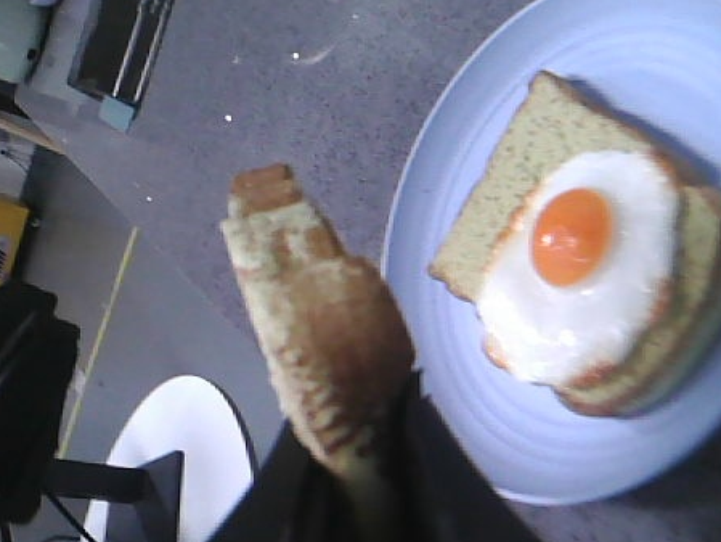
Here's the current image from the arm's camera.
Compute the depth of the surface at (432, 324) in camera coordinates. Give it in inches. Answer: 15.8
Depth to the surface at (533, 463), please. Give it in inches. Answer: 12.8
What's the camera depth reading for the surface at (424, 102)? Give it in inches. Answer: 18.8
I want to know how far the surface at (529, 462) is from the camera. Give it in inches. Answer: 12.9
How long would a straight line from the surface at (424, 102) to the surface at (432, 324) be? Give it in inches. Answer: 5.9
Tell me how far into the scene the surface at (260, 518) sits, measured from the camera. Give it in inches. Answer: 3.3
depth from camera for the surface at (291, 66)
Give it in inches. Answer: 25.4
